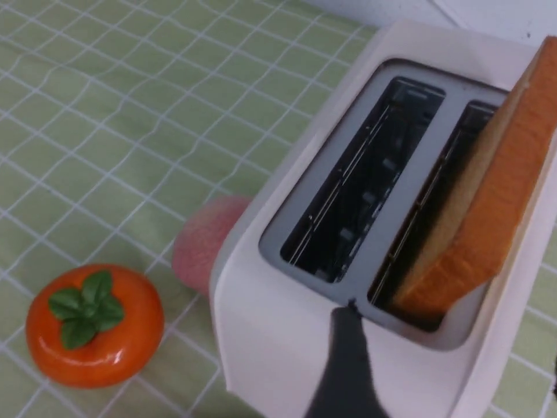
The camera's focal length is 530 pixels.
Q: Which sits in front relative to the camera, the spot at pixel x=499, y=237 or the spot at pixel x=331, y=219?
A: The spot at pixel x=499, y=237
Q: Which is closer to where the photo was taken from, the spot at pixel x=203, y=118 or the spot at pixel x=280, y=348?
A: The spot at pixel x=280, y=348
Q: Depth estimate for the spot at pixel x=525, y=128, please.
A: 0.197m
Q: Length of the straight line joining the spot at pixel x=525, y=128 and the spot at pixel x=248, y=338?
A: 0.144m
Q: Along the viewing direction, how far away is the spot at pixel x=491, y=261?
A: 0.167m
